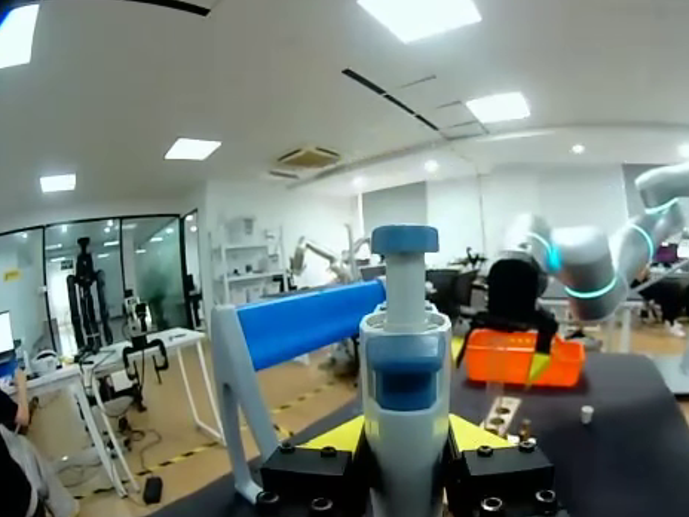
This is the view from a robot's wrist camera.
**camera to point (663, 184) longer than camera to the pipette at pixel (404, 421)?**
yes

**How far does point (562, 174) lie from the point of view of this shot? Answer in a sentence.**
Point (562, 174) has a depth from the camera of 14.0ft.

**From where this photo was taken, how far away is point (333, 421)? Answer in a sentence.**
Seen from the camera, point (333, 421) lies at a depth of 1.8ft.

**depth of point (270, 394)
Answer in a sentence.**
Relative to the camera, point (270, 394) sits at a depth of 8.2ft.

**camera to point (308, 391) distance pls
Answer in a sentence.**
In camera coordinates, point (308, 391) has a depth of 8.2ft.

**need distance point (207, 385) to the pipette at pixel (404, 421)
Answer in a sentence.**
A straight line from point (207, 385) to the pipette at pixel (404, 421) would be 6.3ft long.

